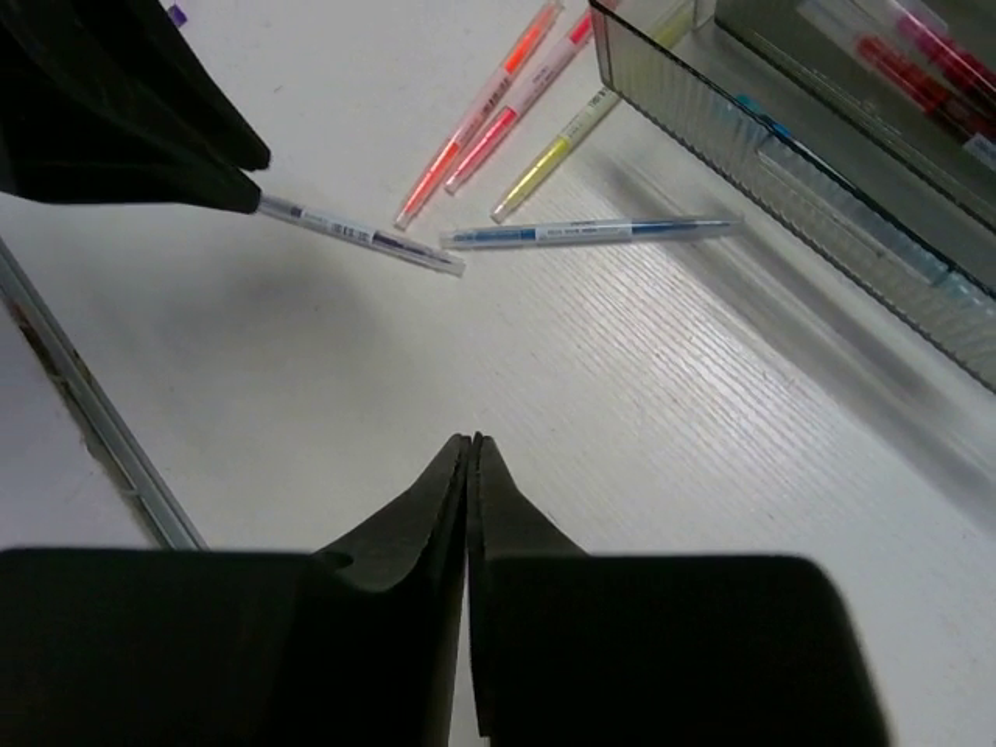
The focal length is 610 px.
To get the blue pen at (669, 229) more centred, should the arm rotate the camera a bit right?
yes

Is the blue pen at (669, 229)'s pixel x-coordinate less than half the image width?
no

